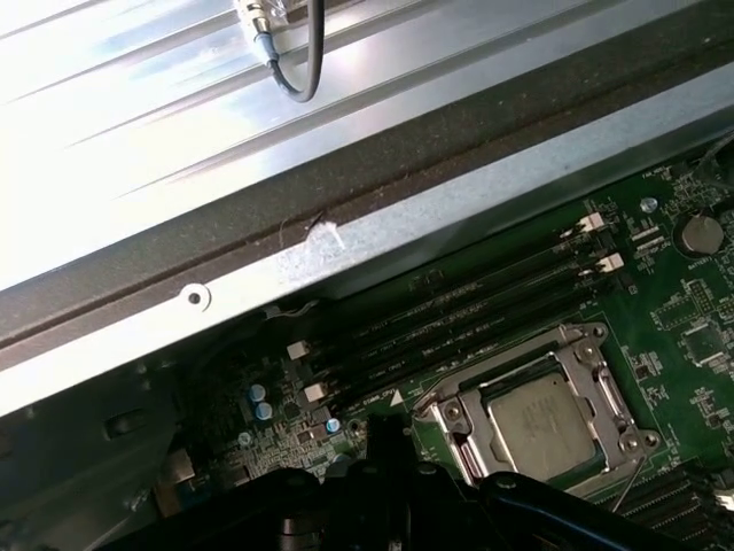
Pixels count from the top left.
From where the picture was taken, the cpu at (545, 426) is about twenty-one centimetres away.
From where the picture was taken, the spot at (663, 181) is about twenty-three centimetres away.
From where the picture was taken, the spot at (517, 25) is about twenty-seven centimetres away.
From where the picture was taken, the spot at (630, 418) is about twenty-one centimetres away.
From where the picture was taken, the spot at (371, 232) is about seven centimetres away.
